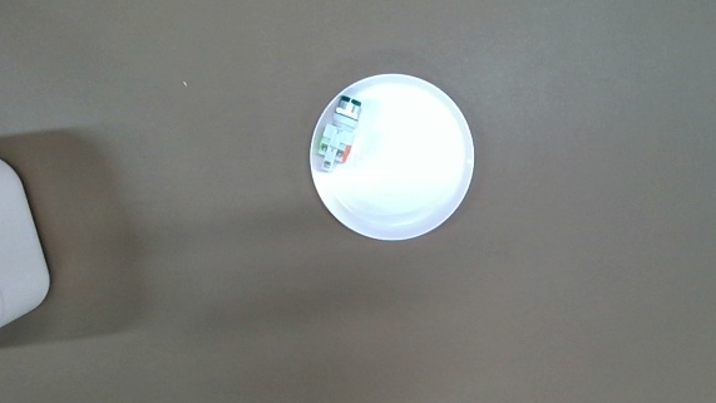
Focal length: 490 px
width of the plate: 18.4 cm
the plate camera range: 56.5 cm
